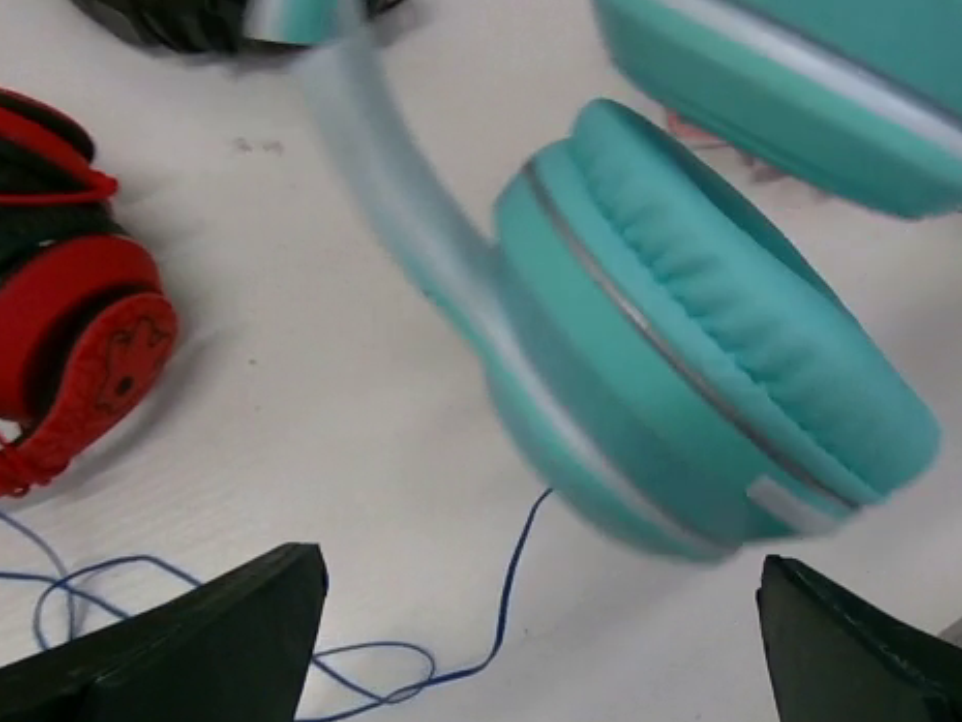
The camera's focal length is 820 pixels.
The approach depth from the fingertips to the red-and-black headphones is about 14 centimetres.
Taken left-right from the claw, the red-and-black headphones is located 18 centimetres to the left.
